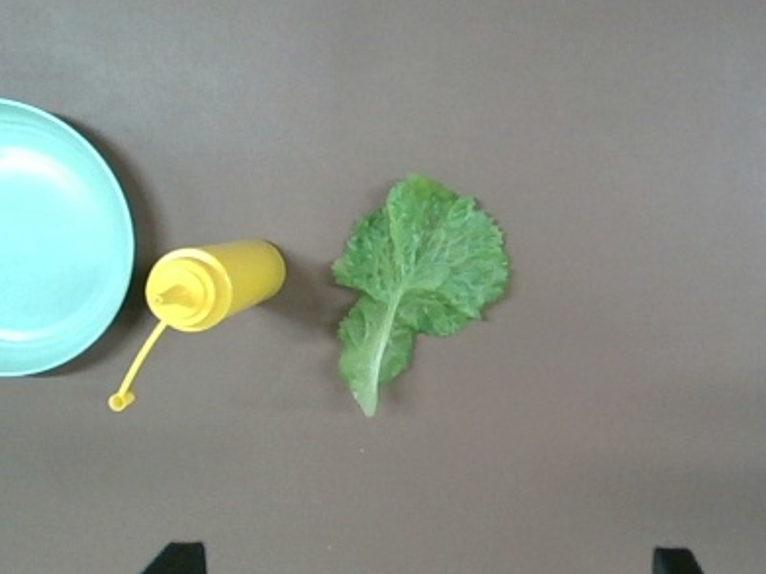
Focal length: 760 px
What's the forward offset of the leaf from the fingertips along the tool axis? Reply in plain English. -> The approach-axis offset between the TCP and the leaf is 39 cm.
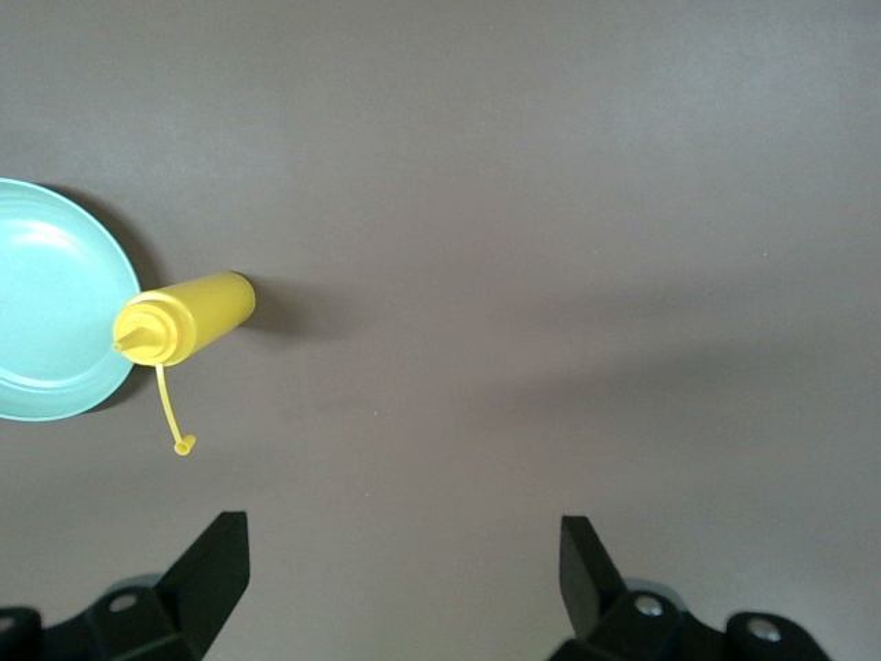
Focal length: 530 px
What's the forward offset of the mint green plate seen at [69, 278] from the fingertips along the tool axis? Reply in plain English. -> The approach-axis offset between the TCP and the mint green plate is 29 cm.
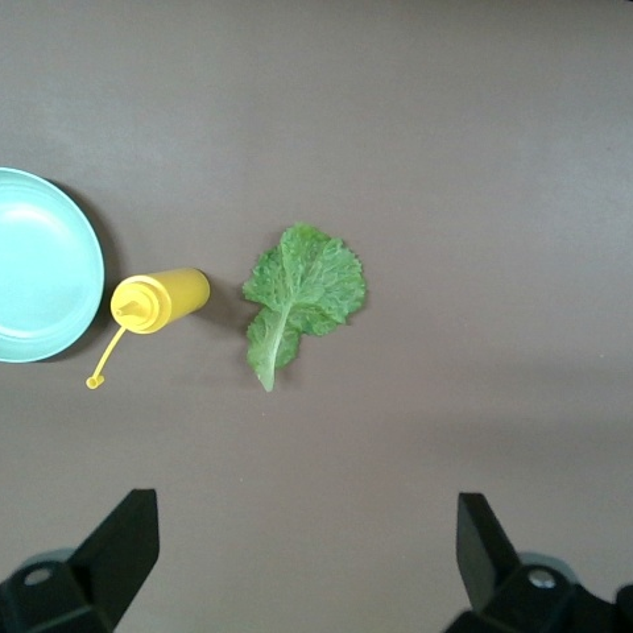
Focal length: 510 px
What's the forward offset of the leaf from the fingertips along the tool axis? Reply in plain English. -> The approach-axis offset between the TCP and the leaf is 37 cm.
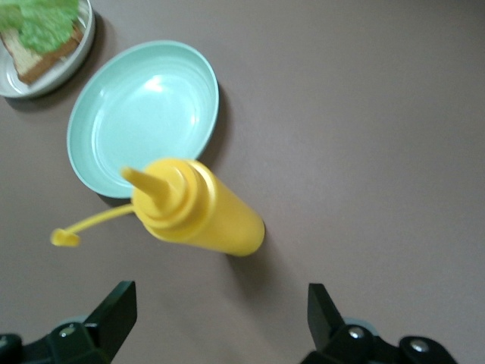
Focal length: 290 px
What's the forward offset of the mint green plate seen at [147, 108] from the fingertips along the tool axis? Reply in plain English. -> The approach-axis offset between the TCP and the mint green plate is 22 cm.
